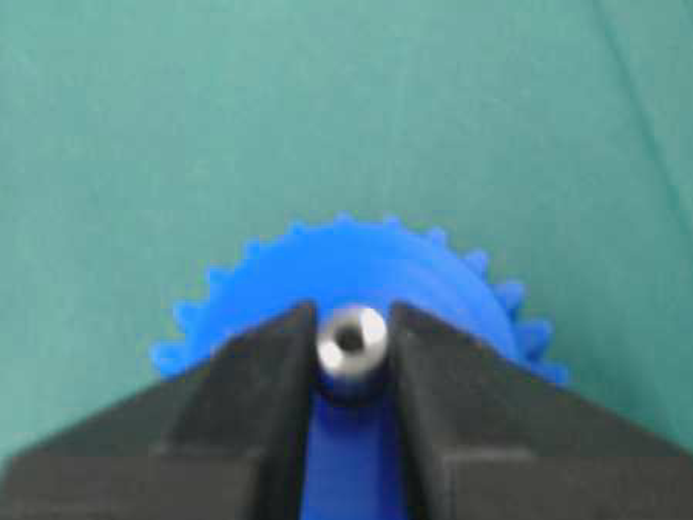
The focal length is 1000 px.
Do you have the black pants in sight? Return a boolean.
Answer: False
